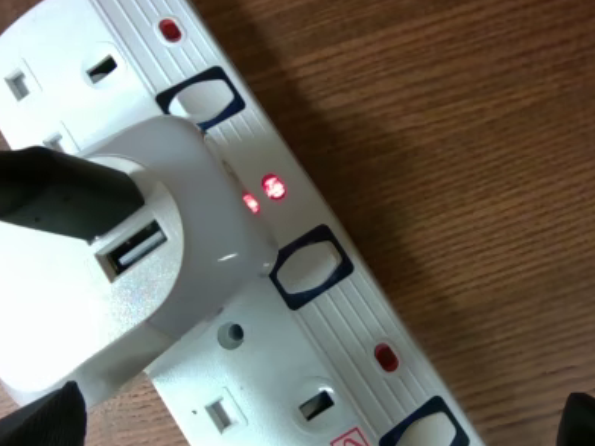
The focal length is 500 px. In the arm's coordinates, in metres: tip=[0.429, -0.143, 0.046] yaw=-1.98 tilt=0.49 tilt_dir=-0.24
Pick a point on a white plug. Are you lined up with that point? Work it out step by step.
White plug: pixel (69, 305)
Going straight down, the gripper lands at: (333, 377)
Error right in the picture ≈ -0.053 m
Error up in the picture ≈ 0.021 m
Picture right, in the arm's axes = (cos(yaw), sin(yaw)) = (cos(-1.98), sin(-1.98)) = (-0.398, -0.917)
Picture up, in the arm's axes = (-sin(yaw), cos(yaw)) = (0.917, -0.398)
Move = error right × picture right + error up × picture up = -0.053 × (-0.398, -0.917) + 0.021 × (0.917, -0.398) = (0.040, 0.040) m
Goal = tip + move = (0.429, -0.143) + (0.040, 0.040) = (0.469, -0.103) m
Distance to move = √(0.040² + 0.040²) = 0.057 m
Lined up (within 0.02 m)? 0.057 ≥ 0.02, so no
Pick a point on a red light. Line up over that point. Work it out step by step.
Red light: pixel (270, 191)
Going straight down, the gripper lands at: (333, 377)
Error right in the picture ≈ -0.018 m
Error up in the picture ≈ 0.049 m
Picture right, in the arm's axes = (cos(yaw), sin(yaw)) = (cos(-1.98), sin(-1.98)) = (-0.398, -0.917)
Picture up, in the arm's axes = (-sin(yaw), cos(yaw)) = (0.917, -0.398)
Move = error right × picture right + error up × picture up = -0.018 × (-0.398, -0.917) + 0.049 × (0.917, -0.398) = (0.052, -0.003) m
Goal = tip + move = (0.429, -0.143) + (0.052, -0.003) = (0.481, -0.146) m
Distance to move = √(0.052² + (-0.003)²) = 0.052 m
Already lined up (within 0.02 m)? 0.052 ≥ 0.02, so no
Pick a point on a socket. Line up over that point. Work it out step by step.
Socket: pixel (343, 312)
Going straight down, the gripper lands at: (333, 377)
Error right in the picture ≈ 0.003 m
Error up in the picture ≈ 0.016 m
Picture right, in the arm's axes = (cos(yaw), sin(yaw)) = (cos(-1.98), sin(-1.98)) = (-0.398, -0.917)
Picture up, in the arm's axes = (-sin(yaw), cos(yaw)) = (0.917, -0.398)
Move = error right × picture right + error up × picture up = 0.003 × (-0.398, -0.917) + 0.016 × (0.917, -0.398) = (0.013, -0.009) m
Goal = tip + move = (0.429, -0.143) + (0.013, -0.009) = (0.442, -0.152) m
Distance to move = √(0.013² + (-0.009)²) = 0.016 m
Already lined up (within 0.02 m)? 0.016 < 0.02, so yes
